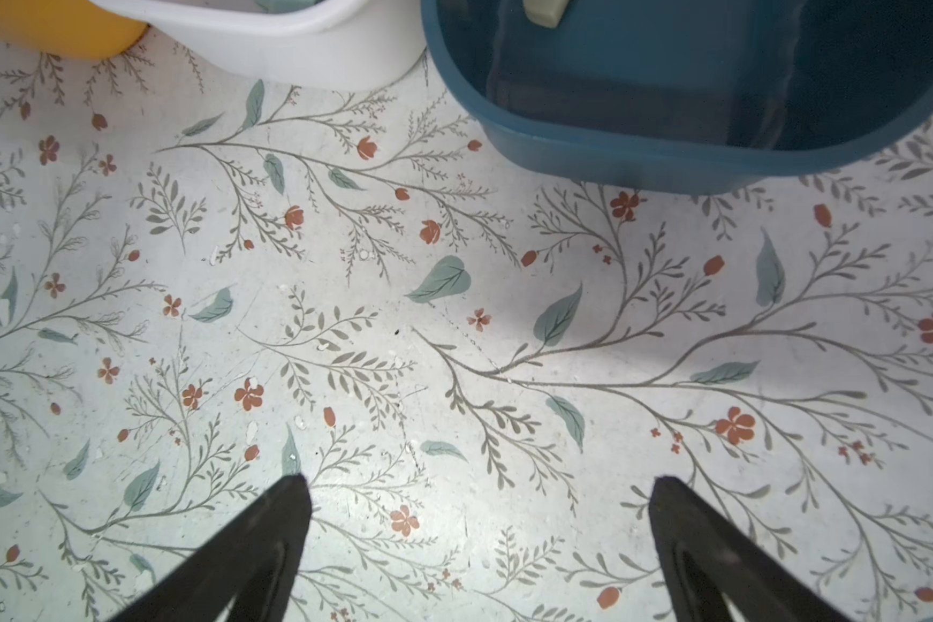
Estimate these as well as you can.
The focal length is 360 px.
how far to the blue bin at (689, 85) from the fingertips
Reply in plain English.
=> Straight-line range from the fingertips to the blue bin: 18.9 cm.
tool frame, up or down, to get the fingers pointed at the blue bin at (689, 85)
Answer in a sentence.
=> To aim directly at the blue bin at (689, 85), the end effector must shift, in its own frame, up.
